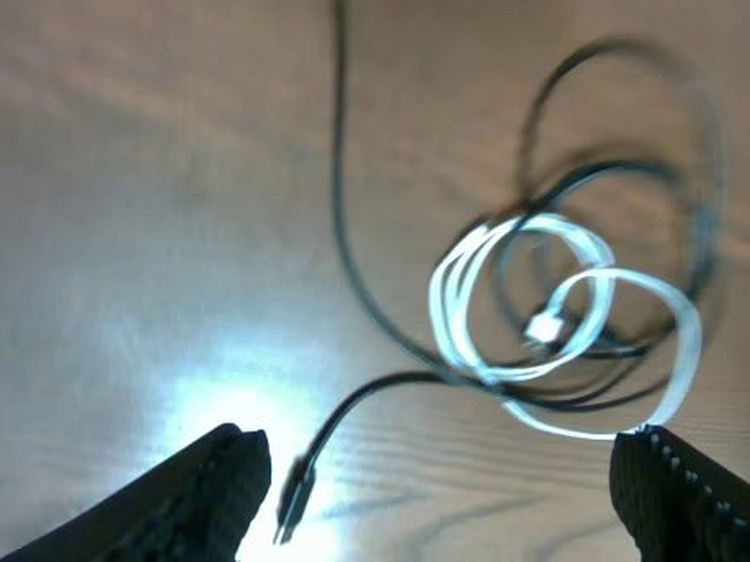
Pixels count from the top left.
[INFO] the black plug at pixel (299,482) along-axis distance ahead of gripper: 147 mm
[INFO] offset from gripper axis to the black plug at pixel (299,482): Left by 82 mm; down by 171 mm
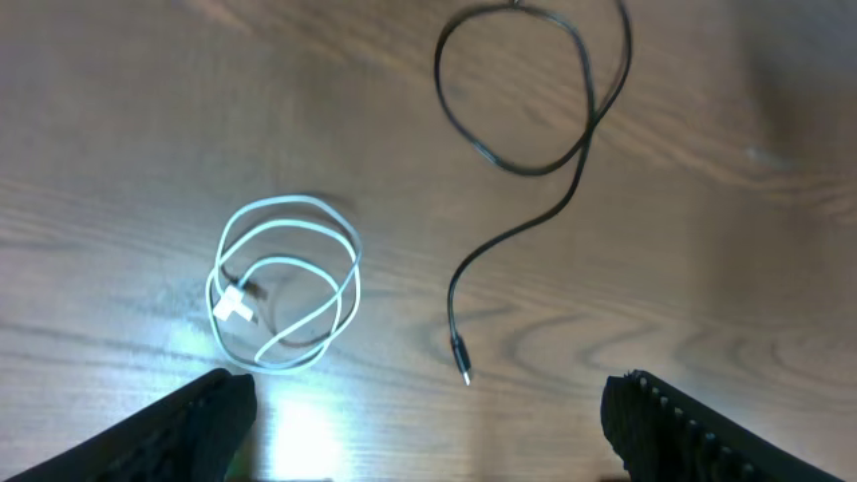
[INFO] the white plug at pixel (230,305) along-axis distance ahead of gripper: 215 mm
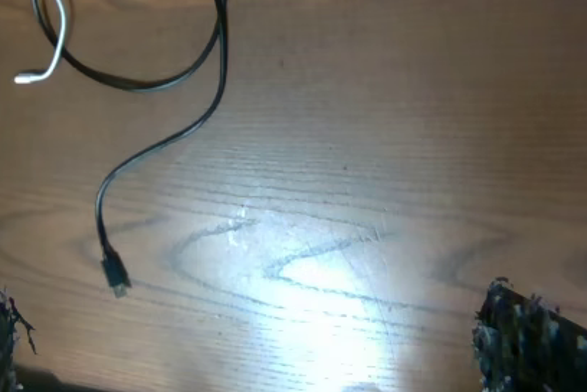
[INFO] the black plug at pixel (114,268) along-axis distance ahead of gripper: 293 mm
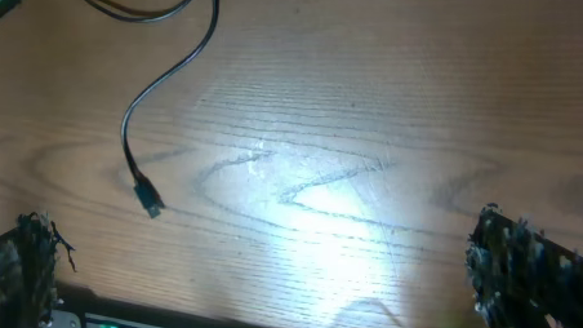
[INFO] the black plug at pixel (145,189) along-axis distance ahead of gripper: 293 mm
